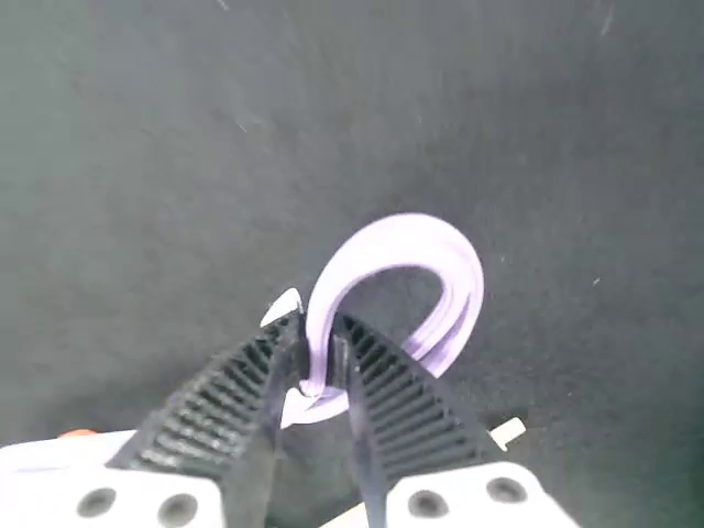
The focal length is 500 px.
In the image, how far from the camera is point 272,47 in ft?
0.65

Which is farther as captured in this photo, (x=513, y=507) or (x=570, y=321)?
(x=570, y=321)

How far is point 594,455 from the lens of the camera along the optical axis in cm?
19.5

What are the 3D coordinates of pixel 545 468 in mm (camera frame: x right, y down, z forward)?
(79, 83, 198)

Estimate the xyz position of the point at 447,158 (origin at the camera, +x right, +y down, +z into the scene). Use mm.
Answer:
(39, -38, 191)

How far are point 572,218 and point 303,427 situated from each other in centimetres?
13.7

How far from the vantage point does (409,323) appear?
0.20 m

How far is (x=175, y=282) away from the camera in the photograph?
8.42 inches

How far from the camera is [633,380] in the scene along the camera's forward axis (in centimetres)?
19.0

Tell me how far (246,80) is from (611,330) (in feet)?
0.56

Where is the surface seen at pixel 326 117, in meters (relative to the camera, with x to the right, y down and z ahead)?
(-0.008, -0.056, 0.197)

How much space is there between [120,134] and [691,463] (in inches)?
10.32

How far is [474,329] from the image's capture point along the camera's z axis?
197 millimetres

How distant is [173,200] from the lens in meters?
0.21

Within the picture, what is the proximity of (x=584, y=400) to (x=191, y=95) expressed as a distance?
197 millimetres

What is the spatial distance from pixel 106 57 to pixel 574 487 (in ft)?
0.84

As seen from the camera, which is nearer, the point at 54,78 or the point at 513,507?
the point at 513,507

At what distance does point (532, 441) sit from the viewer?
7.78 inches

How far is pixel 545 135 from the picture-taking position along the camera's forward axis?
0.18 m

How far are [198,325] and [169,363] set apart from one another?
0.02 metres

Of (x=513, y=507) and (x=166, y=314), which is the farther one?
(x=166, y=314)
